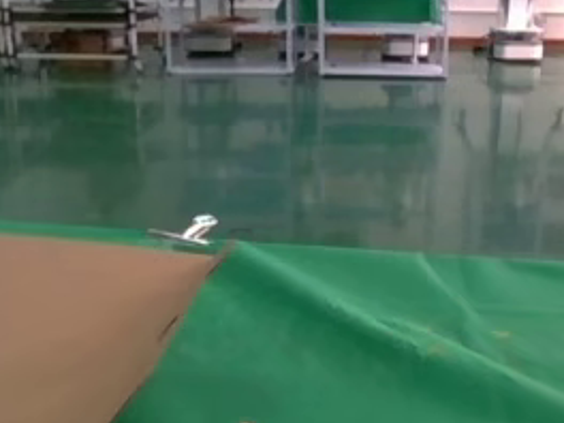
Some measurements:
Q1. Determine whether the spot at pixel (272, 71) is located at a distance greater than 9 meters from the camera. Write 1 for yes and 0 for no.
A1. 0

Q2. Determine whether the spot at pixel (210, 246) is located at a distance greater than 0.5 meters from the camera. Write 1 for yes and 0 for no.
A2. 1

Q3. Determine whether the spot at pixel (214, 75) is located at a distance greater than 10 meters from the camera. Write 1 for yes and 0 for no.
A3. 0

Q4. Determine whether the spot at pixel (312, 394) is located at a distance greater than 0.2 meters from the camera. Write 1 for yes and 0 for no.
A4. 1

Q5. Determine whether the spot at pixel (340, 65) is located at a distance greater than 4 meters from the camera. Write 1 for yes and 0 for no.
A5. 1

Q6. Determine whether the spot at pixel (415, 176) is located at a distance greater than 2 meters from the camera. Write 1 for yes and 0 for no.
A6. 1

